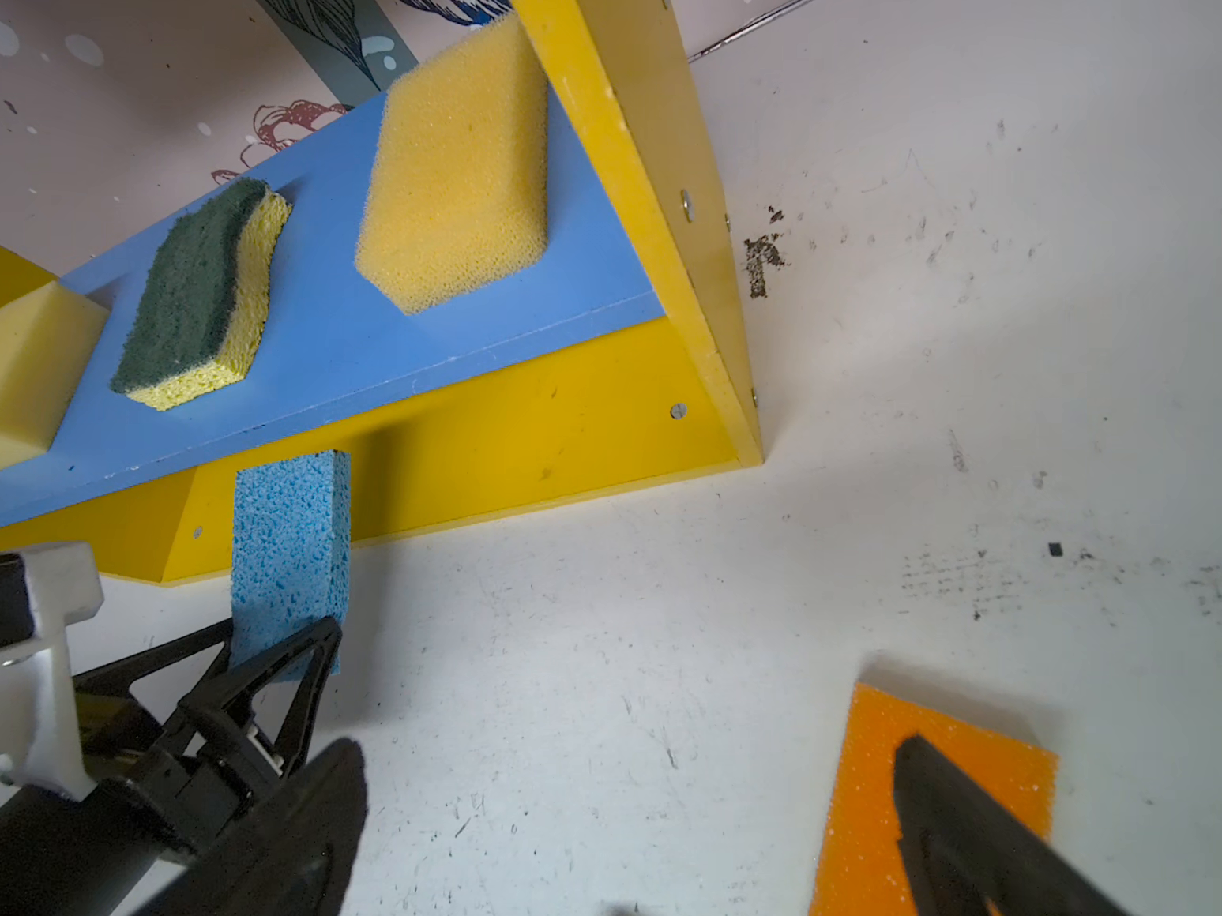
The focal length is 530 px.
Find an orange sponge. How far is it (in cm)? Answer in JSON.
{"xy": [861, 899], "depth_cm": 19.4}
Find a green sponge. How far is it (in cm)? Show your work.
Position in the image: (202, 311)
Edges: (169, 407), (248, 179)
Size in pixels = √((248 − 169)² + (407 − 179)²) = 241 px
True size ≈ 11.8 cm
Depth = focal length × true size / size in pixels = 530 × 11.8 / 241 = 26.0 cm
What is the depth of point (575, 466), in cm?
32.5
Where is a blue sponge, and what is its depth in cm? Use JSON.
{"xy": [292, 528], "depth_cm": 30.9}
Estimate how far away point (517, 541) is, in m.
0.335
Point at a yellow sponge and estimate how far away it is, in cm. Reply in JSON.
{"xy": [455, 215], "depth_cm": 18.6}
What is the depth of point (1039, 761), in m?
0.189
